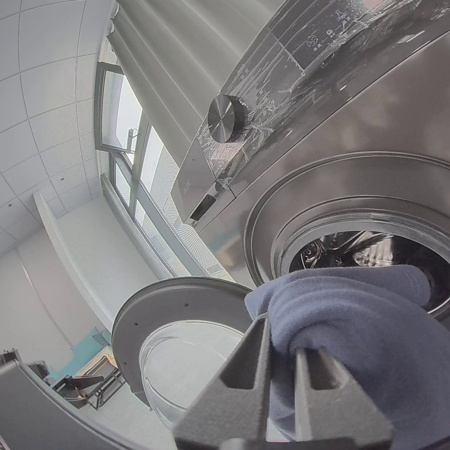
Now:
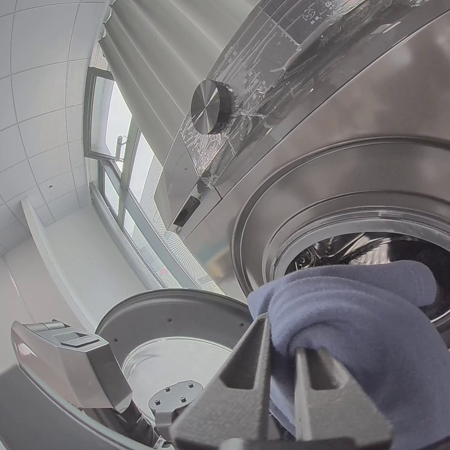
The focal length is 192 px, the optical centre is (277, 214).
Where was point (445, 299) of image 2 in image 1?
[440, 293]
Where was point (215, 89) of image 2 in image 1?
[229, 103]
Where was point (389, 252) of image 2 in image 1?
[392, 246]
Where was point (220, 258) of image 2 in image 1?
[230, 248]
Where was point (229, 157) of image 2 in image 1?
[243, 162]
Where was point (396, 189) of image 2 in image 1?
[387, 196]
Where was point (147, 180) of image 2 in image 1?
[158, 170]
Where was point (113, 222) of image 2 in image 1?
[124, 212]
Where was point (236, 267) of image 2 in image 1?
[247, 257]
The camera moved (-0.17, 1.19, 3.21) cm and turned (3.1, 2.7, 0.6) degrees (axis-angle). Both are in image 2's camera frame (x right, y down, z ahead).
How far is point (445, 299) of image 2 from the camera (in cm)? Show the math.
Same point in image 1: (440, 293)
Lens distortion: too large to triangulate
Estimated depth ≈ 28.0 cm
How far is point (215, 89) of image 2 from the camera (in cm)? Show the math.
Same point in image 1: (229, 103)
Lens distortion: too large to triangulate
Estimated depth ≈ 16.7 cm
